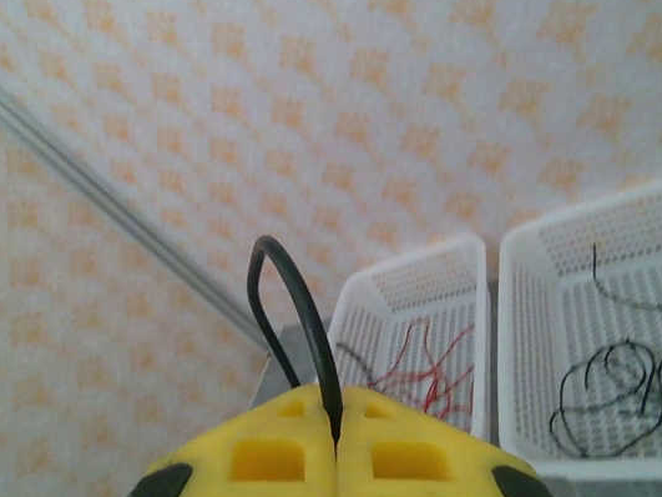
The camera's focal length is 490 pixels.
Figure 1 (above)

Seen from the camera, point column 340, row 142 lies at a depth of 68.9cm.
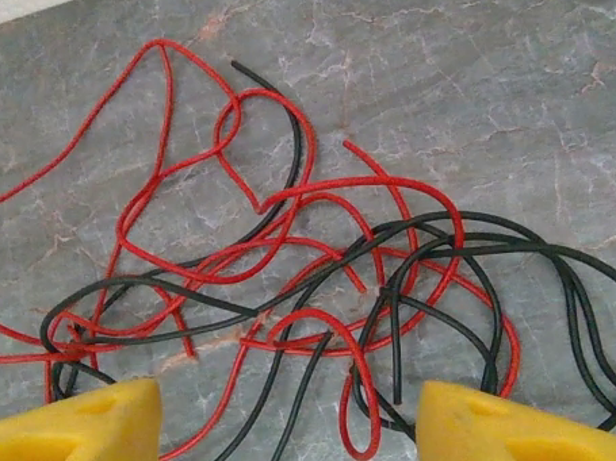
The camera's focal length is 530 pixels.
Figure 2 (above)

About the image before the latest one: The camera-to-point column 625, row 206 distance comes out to 60.9cm.
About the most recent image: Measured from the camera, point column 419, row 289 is 23.3cm away.
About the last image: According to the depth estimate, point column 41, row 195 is 31.4cm from the camera.
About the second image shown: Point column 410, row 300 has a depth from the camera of 22.7cm.
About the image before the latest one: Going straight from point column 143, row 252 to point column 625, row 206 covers 82.0cm.
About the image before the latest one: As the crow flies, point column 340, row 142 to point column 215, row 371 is 57.4cm.
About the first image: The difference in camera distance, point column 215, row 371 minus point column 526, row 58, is 48.3cm.
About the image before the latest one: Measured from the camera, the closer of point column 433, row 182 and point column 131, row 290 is point column 433, row 182.
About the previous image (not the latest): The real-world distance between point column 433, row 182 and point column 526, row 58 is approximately 21.5cm.
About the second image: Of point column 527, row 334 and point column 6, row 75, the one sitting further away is point column 6, row 75.
